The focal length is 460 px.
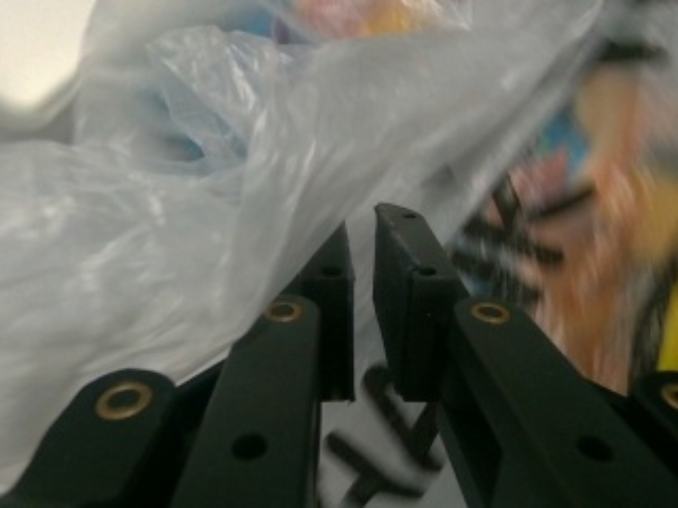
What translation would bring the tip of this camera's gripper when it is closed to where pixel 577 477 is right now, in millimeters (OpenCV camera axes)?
(17, 21, -65)

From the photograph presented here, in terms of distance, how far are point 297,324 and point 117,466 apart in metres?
0.033

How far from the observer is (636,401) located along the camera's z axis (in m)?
0.062

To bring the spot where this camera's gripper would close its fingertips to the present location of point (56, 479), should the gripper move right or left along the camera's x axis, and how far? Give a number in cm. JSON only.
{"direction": "left", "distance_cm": 3.7}

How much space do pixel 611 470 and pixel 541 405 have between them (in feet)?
0.034

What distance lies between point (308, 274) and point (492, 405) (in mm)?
41

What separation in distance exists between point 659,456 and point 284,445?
0.152ft

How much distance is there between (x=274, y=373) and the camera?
2.51 inches

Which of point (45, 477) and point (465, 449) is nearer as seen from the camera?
point (45, 477)

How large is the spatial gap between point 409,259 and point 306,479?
48 millimetres

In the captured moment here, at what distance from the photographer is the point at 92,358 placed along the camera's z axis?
0.522 ft

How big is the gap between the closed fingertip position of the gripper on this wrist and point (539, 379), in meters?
0.056

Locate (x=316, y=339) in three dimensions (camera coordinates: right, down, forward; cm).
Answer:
(-0.4, 1.3, 7.2)

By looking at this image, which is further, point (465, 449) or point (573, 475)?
point (465, 449)

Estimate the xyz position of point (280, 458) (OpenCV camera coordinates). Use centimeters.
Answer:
(-0.6, 2.3, 5.0)

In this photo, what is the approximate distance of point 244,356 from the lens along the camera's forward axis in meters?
0.067

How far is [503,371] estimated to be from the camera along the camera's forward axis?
0.207ft

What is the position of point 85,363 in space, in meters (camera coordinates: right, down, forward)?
(-0.089, 0.038, 0.159)

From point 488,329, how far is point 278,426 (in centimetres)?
3.7

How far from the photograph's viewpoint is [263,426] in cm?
5.5

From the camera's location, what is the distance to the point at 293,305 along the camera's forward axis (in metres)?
0.081

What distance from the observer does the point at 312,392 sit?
61 millimetres

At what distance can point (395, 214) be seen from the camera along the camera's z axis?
11.1 centimetres
